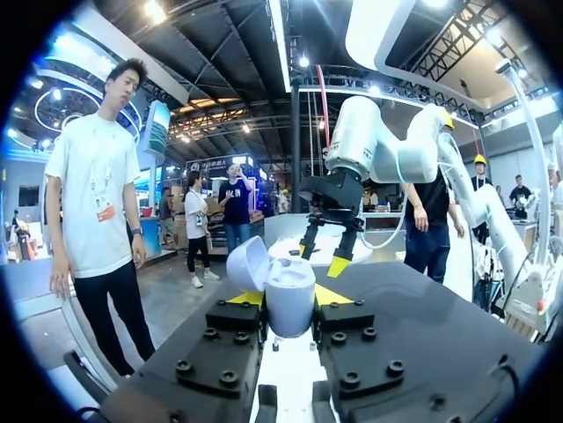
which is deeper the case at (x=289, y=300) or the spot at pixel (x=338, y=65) The spot at pixel (x=338, y=65) is more distant.
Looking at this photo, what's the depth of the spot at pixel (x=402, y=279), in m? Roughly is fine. The camera is 0.49 metres from the spot at pixel (x=402, y=279).
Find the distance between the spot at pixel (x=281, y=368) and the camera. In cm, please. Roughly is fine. Estimated at 20 centimetres.
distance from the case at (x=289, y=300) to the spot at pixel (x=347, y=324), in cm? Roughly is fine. I'd say 3 centimetres.
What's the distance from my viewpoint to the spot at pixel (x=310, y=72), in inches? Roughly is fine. Looks like 99 inches.
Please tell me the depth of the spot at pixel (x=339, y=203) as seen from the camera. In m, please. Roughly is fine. About 0.30 metres from the camera.
